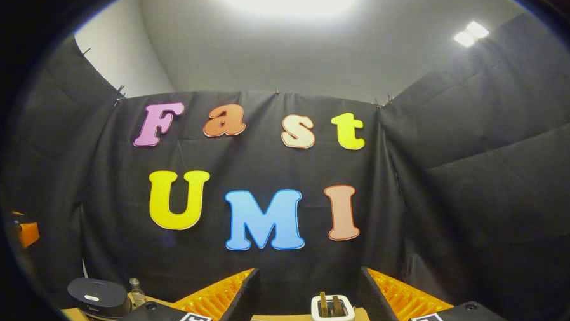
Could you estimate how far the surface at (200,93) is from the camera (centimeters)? 124.3 centimeters
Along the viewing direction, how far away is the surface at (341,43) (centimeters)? 201.3 centimeters
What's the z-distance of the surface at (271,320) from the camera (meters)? 0.587 meters
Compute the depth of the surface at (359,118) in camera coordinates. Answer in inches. 51.3 inches
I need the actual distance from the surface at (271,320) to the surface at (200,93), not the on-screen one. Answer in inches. 59.5 inches
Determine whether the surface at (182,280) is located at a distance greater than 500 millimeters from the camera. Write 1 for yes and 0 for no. 1
